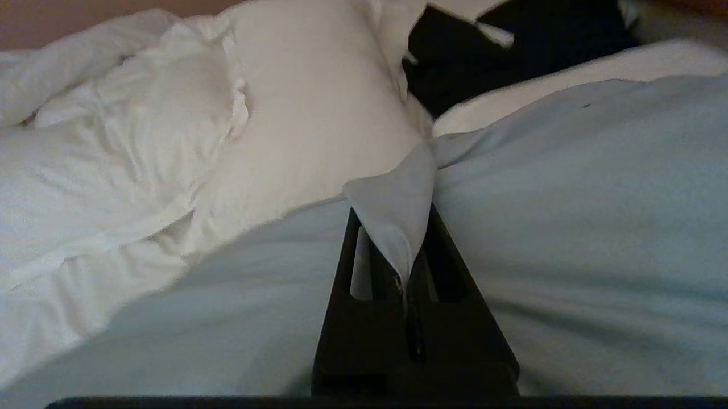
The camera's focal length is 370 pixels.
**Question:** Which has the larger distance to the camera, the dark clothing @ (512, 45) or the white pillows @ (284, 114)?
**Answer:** The dark clothing.

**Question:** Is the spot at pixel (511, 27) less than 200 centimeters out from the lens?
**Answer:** Yep

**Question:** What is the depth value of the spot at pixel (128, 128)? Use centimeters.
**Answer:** Looks like 70.5 centimeters.

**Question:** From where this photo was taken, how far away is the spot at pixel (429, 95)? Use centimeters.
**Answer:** It's roughly 80.9 centimeters from the lens.

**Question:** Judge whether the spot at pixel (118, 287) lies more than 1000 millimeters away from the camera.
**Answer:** Nope

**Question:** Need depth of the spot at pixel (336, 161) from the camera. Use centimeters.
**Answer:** Somewhere near 60.5 centimeters.

